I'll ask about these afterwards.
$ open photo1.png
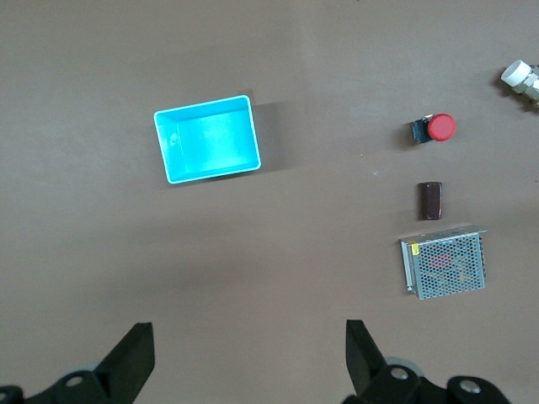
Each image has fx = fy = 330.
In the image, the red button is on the right.
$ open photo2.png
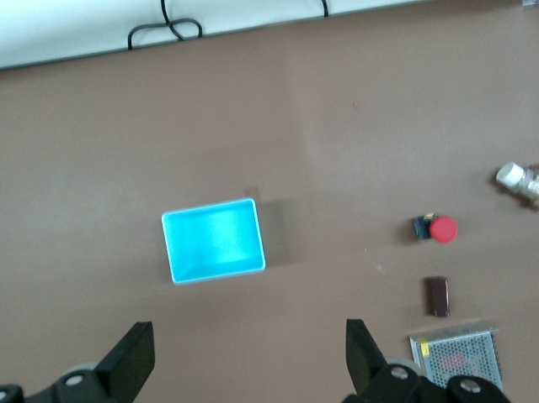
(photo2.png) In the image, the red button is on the right.
